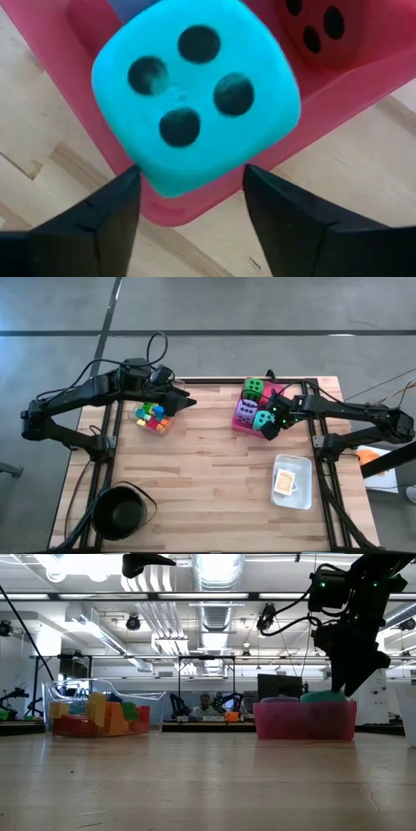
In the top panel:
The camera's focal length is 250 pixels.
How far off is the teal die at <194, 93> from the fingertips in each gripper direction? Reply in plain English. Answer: Approximately 0.1 inches to the left, 1.4 inches up and 0.3 inches forward.
